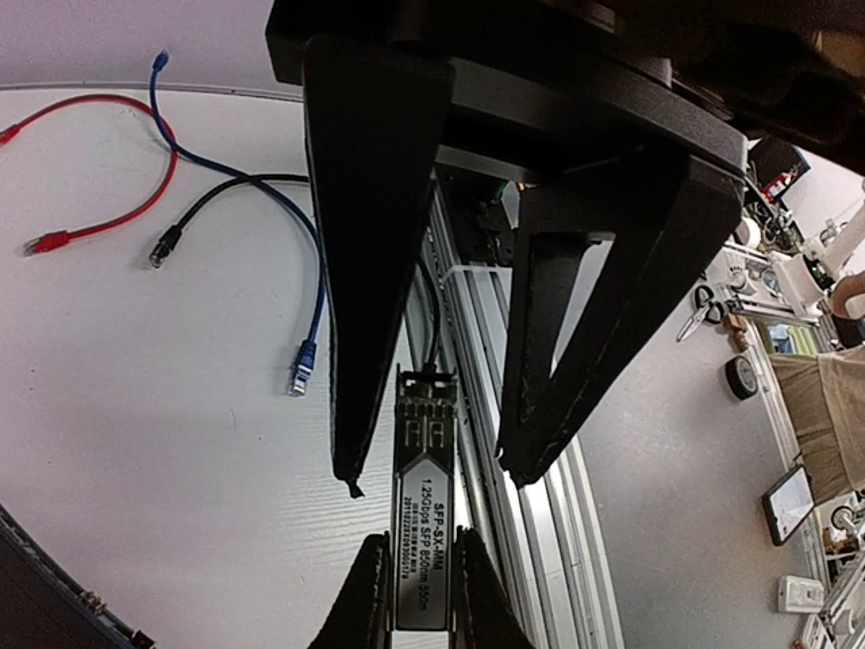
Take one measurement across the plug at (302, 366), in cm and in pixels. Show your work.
Actual span ≈ 4.4 cm
Endpoints: (294, 396), (310, 341)
Span in the image = √((310 − 294)² + (396 − 341)²) = 57 px
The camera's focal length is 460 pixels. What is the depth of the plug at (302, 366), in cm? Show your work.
Depth = focal length × actual span / span in the image = 460 × 4.4 / 57 = 35.5 cm
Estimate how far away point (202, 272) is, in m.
0.354
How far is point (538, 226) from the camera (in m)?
0.117
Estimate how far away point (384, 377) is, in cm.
8.0
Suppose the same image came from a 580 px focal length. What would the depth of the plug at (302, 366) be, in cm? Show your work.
Depth = focal length × actual span / span in the image = 580 × 4.4 / 57 = 44.8 cm
